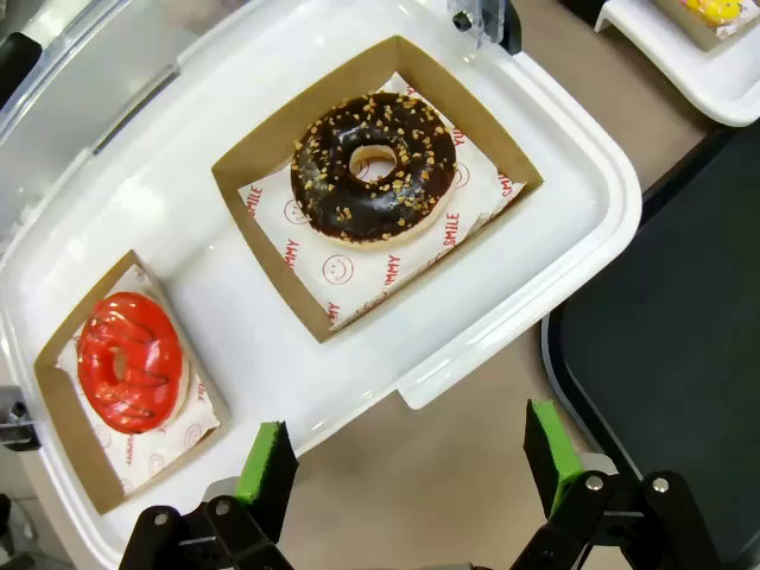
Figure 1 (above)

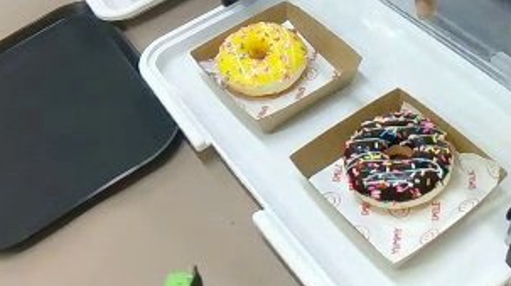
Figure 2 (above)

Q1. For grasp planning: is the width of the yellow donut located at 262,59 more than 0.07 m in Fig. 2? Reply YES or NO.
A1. YES

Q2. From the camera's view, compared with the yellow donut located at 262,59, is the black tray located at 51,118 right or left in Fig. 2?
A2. left

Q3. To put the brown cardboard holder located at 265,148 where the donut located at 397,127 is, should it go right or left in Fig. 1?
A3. right

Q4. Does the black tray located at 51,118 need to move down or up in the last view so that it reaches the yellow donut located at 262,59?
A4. up

